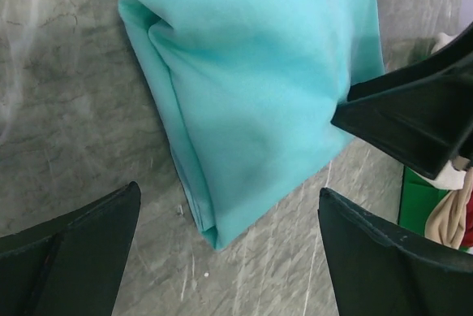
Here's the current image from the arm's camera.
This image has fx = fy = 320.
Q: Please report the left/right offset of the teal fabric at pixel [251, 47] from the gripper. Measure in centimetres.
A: Right by 1.1 cm
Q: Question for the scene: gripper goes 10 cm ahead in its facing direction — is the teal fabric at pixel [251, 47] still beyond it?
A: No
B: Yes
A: A
